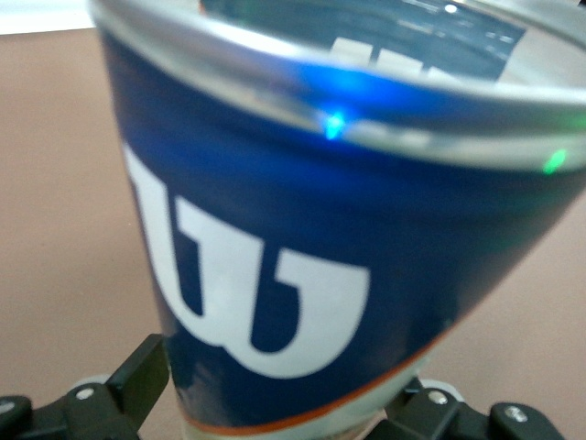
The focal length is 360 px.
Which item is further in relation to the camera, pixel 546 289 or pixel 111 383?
pixel 546 289

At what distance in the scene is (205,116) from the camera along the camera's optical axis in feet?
0.48

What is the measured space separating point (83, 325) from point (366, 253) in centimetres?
18.2

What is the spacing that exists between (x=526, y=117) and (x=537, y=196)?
0.200 ft

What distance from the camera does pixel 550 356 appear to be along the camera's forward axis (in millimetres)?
250

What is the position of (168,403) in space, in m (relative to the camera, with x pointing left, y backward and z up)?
(0.070, -0.193, -0.099)

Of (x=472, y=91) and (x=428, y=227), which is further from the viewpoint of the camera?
(x=472, y=91)

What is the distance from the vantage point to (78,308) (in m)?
0.22

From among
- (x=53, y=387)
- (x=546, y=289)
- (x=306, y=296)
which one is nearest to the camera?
(x=306, y=296)

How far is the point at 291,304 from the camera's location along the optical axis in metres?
0.13

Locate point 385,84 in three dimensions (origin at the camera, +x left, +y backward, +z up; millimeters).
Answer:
(-44, -173, 68)

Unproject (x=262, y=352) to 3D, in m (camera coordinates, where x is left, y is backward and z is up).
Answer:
(0.013, -0.133, -0.048)

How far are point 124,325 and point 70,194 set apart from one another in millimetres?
133

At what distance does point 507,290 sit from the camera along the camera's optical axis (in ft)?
0.94

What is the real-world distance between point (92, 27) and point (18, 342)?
50.2 cm

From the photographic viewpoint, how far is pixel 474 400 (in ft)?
0.72

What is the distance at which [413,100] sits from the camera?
180mm

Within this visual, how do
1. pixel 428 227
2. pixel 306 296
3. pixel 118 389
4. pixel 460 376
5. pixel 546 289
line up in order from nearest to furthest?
pixel 118 389 → pixel 306 296 → pixel 428 227 → pixel 460 376 → pixel 546 289

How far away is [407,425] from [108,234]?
0.25m

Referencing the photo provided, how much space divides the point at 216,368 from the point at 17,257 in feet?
0.62

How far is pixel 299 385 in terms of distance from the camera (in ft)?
0.44

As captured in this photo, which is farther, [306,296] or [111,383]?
[306,296]

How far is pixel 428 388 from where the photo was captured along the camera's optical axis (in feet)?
0.35
